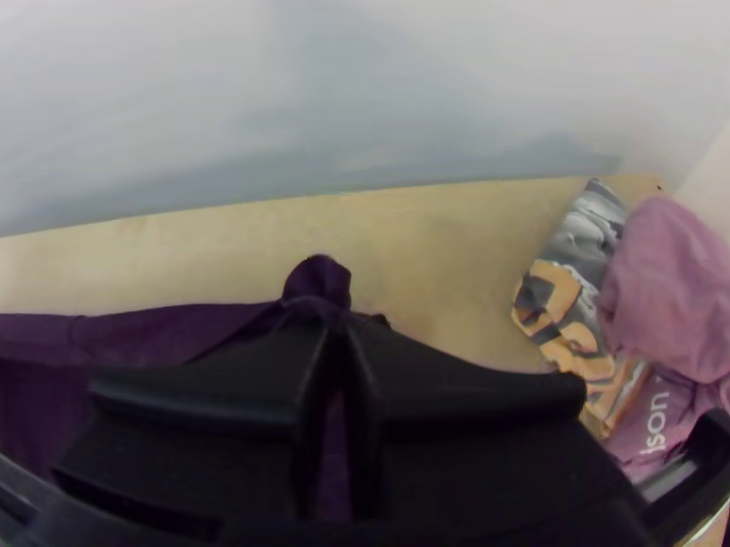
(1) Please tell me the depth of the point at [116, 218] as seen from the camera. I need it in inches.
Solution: 13.9 in.
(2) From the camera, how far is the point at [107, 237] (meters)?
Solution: 0.293 m.
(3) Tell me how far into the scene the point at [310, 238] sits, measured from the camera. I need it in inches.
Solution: 11.2 in.
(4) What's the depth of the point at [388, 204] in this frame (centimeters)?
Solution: 29.7 cm.
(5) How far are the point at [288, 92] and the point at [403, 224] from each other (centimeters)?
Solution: 14.8 cm.
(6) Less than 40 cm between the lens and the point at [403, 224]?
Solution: Yep.
